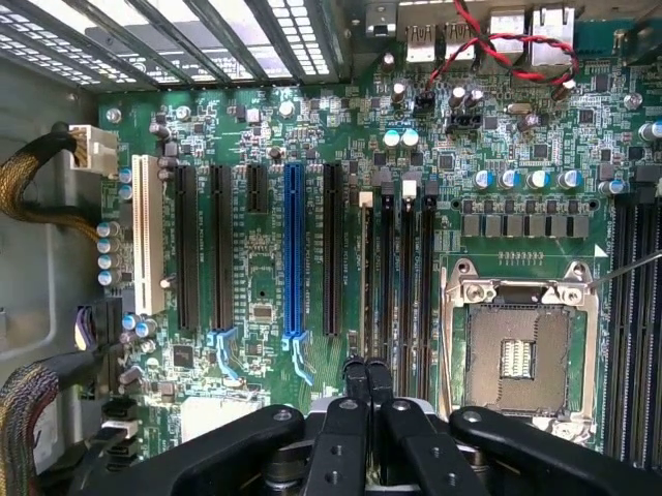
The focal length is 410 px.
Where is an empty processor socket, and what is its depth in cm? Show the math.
Location: (515, 355)
Edge pixels: (468, 356), (567, 362)
Span in the image = sqrt((567 - 468)**2 + (362 - 356)**2) = 99 px
True span ~ 4.9 cm
Distance = focal length * true span / span in the image = 410 * 4.9 / 99 = 20.3 cm
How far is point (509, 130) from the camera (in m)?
0.204
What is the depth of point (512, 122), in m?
0.204
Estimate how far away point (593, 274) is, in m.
0.203
